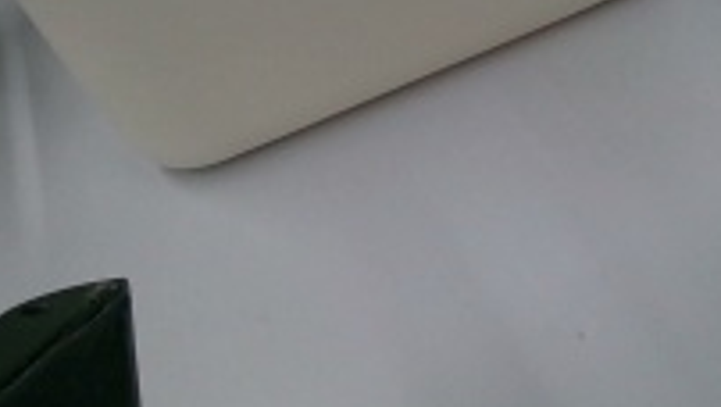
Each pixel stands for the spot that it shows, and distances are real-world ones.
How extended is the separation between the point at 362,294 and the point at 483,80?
0.362 ft

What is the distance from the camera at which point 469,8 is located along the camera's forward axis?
293 mm

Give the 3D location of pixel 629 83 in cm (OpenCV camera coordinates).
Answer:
(10.6, -4.7, 29.8)

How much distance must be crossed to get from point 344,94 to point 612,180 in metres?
0.10

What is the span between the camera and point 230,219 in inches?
12.00

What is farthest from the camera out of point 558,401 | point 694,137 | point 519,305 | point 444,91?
point 444,91

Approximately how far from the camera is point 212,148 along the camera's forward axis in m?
0.30

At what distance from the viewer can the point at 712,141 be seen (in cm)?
27.0

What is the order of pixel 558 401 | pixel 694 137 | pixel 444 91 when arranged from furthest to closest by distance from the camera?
pixel 444 91, pixel 694 137, pixel 558 401

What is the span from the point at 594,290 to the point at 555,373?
0.105 feet

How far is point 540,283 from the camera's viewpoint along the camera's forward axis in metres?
0.25

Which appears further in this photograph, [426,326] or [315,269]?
[315,269]

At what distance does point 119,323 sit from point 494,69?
259 millimetres

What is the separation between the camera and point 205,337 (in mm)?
271

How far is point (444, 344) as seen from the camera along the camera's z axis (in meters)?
0.24

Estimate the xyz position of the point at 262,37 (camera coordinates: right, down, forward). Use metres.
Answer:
(-0.032, -0.056, 0.272)

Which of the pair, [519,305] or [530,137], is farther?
[530,137]

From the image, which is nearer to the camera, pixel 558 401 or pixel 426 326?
pixel 558 401

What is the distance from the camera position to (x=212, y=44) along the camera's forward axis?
268 millimetres

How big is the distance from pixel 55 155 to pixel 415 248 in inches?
7.16

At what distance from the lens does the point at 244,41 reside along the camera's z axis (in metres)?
0.27

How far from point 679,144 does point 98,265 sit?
22.3 cm

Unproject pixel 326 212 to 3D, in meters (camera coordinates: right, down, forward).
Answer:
(-0.012, 0.004, 0.294)
